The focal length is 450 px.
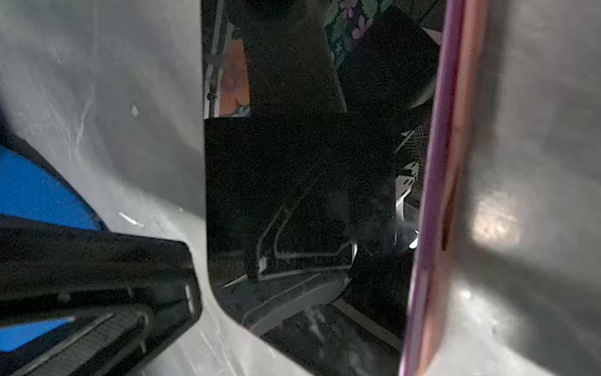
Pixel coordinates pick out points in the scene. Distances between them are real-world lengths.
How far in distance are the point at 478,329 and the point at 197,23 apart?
116 mm

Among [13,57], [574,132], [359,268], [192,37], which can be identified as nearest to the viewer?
[574,132]

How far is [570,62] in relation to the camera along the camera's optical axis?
0.076 meters

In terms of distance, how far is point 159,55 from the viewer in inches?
6.30

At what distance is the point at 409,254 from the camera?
0.095 metres

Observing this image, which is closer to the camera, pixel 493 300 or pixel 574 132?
pixel 574 132

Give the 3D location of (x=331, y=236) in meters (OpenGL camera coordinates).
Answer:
(0.008, -0.010, -0.103)

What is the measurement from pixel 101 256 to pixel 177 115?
54 millimetres

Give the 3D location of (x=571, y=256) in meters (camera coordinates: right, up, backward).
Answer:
(0.057, -0.013, -0.088)

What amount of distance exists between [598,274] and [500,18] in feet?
0.172

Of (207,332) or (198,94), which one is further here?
(207,332)

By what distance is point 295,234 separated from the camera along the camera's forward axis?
0.108 meters

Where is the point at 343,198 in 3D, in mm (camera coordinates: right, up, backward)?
(10, -2, -100)

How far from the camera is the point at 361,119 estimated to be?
0.307 ft

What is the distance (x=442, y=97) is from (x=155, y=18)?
0.112 m

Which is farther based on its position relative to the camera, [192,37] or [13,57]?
[13,57]

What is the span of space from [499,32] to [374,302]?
6.1 cm

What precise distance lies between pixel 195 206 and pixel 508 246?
0.115 metres

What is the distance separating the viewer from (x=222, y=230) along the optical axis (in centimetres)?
12.0

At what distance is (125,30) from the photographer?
16.9cm

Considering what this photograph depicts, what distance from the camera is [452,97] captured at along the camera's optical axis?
84 mm

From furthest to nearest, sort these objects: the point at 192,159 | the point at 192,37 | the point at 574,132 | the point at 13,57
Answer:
the point at 13,57
the point at 192,159
the point at 192,37
the point at 574,132

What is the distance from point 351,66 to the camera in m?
0.092
